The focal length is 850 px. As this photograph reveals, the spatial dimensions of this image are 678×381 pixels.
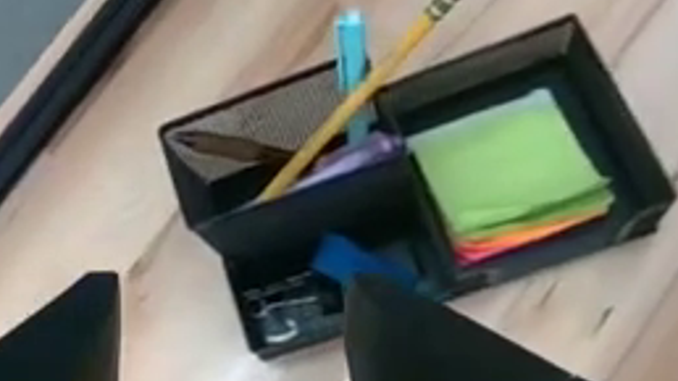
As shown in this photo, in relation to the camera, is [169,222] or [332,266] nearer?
[332,266]

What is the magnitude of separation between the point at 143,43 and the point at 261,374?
21.8 cm

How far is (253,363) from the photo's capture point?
1.508 feet

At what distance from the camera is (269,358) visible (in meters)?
0.459

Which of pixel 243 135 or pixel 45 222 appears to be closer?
pixel 243 135

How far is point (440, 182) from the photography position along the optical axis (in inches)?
18.28

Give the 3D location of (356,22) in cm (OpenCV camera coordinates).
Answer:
(0.6, -7.3, 37.4)

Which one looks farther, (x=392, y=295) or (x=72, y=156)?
(x=72, y=156)

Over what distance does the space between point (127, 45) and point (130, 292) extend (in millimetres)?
159

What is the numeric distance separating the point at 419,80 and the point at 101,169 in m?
0.194

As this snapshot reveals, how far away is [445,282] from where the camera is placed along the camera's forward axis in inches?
17.57

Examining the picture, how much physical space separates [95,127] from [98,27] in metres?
0.064

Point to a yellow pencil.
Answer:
(371, 82)

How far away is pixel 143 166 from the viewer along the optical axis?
49.9cm

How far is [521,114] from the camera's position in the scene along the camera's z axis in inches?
18.76

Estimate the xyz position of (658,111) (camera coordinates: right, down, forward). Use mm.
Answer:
(160, -41, 480)

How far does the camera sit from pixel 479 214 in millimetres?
448

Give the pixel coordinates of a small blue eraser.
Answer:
[356,264]

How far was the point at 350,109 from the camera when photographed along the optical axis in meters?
0.393
